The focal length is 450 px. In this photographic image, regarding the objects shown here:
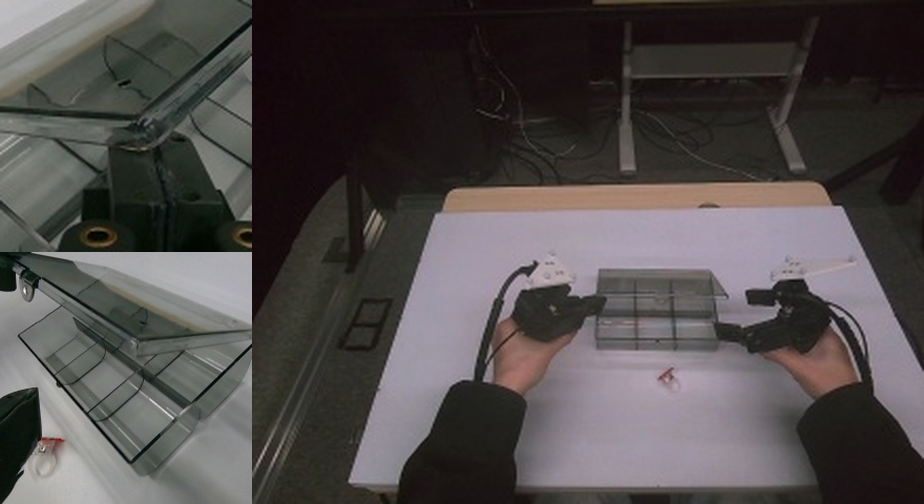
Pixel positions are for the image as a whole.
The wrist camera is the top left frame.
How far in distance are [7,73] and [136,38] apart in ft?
0.267

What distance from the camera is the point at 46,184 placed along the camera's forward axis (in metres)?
0.214

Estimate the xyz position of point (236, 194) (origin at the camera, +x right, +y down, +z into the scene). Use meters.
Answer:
(0.054, 0.034, 0.226)

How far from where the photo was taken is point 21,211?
202mm

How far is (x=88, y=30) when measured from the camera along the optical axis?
24.3 centimetres

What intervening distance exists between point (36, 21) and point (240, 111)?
0.142 metres

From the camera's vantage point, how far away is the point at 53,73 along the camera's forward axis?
233 millimetres

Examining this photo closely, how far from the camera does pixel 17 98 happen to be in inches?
8.32

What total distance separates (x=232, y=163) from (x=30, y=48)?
12.0 cm

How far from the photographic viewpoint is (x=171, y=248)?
76 millimetres

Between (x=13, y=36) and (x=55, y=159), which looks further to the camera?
(x=13, y=36)

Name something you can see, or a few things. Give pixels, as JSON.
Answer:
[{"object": "smoked clear box", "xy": [124, 82]}]

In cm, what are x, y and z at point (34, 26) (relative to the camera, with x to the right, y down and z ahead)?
(-6.0, -6.5, 29.3)

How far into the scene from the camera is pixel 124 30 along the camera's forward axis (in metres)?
0.257

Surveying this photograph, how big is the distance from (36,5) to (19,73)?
108 mm

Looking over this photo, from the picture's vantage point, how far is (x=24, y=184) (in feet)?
0.695
